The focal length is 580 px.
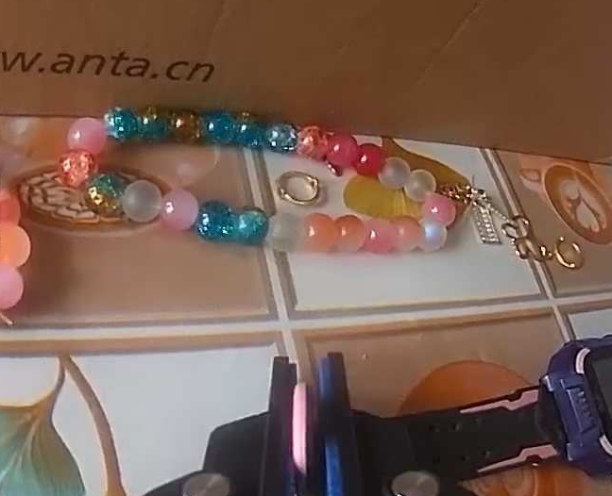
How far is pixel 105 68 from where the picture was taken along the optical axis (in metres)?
0.128

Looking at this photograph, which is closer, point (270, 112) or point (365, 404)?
point (365, 404)

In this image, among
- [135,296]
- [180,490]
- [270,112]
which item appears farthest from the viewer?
[270,112]

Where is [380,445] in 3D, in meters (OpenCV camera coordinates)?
(0.012, 0.033, 0.093)

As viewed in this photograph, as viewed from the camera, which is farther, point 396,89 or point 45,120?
point 396,89

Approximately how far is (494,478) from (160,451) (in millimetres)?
82

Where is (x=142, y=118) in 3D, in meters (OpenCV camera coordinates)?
(-0.042, -0.033, 0.141)

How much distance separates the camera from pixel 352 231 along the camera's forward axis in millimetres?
152

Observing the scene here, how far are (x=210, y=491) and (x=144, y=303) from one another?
5.8cm

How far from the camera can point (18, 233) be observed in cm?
11.5

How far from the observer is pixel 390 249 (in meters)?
0.160

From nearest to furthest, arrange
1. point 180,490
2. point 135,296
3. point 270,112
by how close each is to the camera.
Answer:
1. point 180,490
2. point 135,296
3. point 270,112

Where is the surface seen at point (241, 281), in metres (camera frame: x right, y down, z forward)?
(-0.016, 0.008, 0.139)

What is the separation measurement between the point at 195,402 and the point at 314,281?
45mm

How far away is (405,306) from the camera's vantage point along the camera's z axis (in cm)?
15.5

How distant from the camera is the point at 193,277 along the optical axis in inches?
5.29

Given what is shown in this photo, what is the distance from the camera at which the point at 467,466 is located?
0.130 meters

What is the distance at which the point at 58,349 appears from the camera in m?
0.112

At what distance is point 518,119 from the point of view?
7.55 inches

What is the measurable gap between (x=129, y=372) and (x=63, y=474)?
1.04 inches

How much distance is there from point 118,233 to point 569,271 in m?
0.149

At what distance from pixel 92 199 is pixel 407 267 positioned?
3.42 inches

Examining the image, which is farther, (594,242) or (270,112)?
(594,242)
